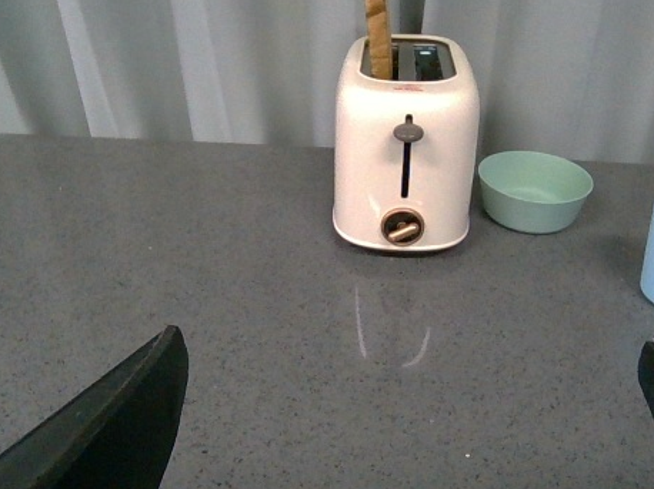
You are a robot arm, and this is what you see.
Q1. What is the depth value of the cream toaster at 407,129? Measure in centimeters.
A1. Around 46.2 cm.

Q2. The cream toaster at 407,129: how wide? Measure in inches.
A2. About 4.9 in.

